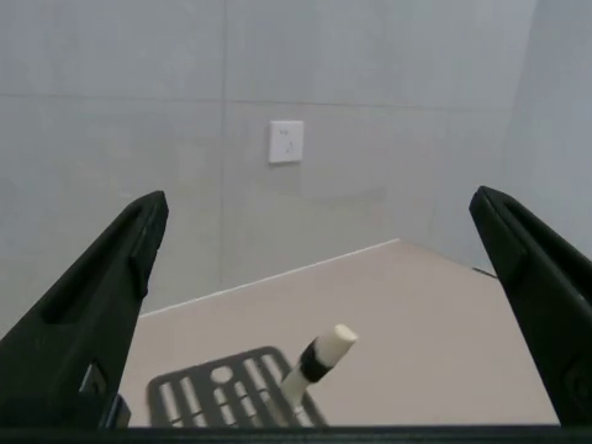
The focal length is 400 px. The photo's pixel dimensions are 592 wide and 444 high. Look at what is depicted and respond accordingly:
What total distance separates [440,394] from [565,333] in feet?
2.152

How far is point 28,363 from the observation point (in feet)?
0.229

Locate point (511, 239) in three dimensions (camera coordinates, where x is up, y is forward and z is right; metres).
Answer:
(-0.005, 0.108, 0.058)

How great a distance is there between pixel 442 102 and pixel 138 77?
84.3 centimetres

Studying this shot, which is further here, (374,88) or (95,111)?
(374,88)

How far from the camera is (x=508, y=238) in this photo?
10.9cm

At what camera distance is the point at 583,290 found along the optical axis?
0.291 ft

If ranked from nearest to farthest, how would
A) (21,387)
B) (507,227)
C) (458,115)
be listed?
1. (21,387)
2. (507,227)
3. (458,115)

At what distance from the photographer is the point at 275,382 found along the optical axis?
0.336 m

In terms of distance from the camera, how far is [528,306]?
0.328 ft

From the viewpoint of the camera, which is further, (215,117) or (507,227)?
(215,117)

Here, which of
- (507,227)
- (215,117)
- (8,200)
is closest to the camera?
(507,227)

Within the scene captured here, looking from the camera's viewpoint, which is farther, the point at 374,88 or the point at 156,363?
the point at 374,88

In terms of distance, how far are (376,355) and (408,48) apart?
0.720m

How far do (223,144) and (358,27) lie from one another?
1.259 feet

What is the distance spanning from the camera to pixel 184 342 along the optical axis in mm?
711

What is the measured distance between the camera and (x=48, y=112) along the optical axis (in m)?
0.569

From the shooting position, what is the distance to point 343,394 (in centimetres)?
63.0

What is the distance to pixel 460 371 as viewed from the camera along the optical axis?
72.2cm

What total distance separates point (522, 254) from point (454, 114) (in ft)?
4.029

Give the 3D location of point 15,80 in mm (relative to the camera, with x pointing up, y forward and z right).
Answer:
(189, 535, -377)

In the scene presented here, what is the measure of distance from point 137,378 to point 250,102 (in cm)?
51.9

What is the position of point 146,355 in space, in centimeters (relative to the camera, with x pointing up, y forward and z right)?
(-22.4, 66.4, -25.1)
